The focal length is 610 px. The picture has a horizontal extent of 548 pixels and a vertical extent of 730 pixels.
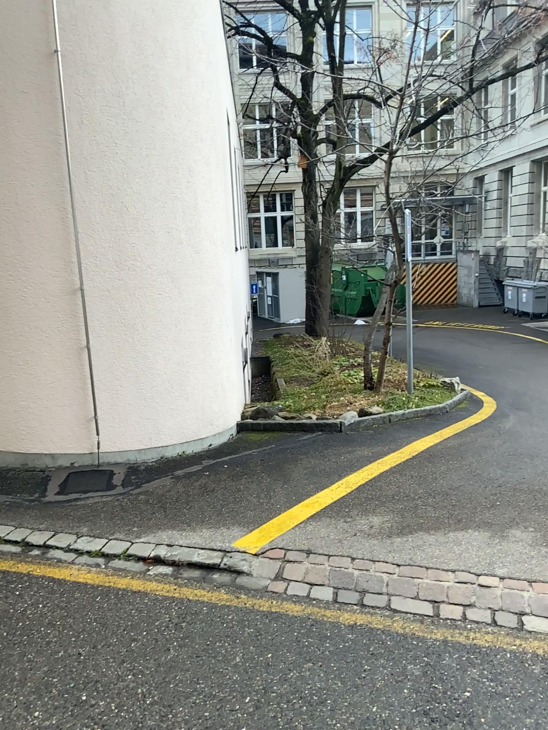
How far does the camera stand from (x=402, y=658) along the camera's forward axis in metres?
2.33

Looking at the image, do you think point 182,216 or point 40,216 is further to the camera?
point 182,216

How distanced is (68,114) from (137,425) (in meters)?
2.19

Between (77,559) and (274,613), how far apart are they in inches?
44.6

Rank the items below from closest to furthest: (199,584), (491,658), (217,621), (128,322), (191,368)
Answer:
(491,658) < (217,621) < (199,584) < (128,322) < (191,368)

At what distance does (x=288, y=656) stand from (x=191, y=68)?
4.02 metres

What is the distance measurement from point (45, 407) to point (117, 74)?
2.33 m

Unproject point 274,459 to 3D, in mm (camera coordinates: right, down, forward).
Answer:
(9, 765, 4547)

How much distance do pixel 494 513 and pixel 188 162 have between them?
324cm

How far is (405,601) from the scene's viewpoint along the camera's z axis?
270 centimetres

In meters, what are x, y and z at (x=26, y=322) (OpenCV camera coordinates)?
(-1.68, -0.24, 4.13)

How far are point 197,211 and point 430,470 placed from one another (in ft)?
8.64

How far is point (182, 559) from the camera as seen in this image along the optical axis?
3111 mm

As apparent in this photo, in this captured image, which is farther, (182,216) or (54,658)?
(182,216)

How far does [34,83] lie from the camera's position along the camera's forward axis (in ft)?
12.7

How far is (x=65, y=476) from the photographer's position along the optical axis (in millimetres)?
4219

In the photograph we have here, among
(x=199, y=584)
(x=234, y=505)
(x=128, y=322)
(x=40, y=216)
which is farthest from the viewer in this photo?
(x=128, y=322)

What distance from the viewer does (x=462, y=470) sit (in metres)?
4.35

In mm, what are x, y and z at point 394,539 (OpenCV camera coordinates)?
(651, 979, 3266)

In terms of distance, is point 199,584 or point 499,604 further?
point 199,584

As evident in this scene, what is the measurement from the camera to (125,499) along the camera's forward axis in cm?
386

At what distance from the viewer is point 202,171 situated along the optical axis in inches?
187

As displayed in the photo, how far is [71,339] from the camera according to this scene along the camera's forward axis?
4.22 m
